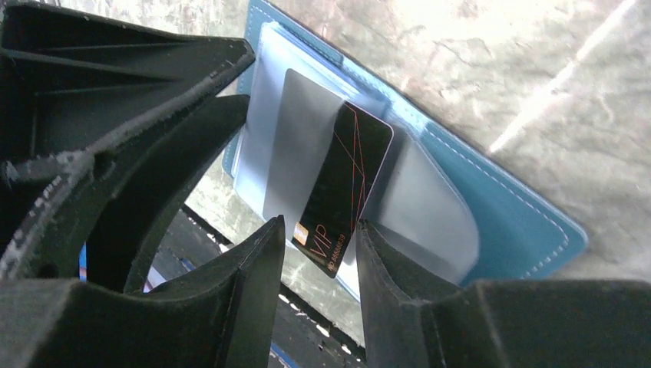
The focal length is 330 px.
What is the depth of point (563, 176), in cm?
9.8
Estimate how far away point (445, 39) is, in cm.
10.6
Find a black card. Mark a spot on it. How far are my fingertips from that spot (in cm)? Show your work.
Where the fingertips would meet: pixel (318, 224), depth ≈ 14.9 cm
Black card: pixel (362, 134), depth ≈ 12.6 cm
Forward = object depth - fingertip depth = 12.6 - 14.9 = -2.3 cm
Right of the fingertips ≈ 1.8 cm
Down from the fingertips ≈ -3.7 cm
Total distance = √(forward² + right² + down²) = √((-2.3)² + 1.8² + (-3.7)²) = 4.7 cm
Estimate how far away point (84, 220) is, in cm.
9.3
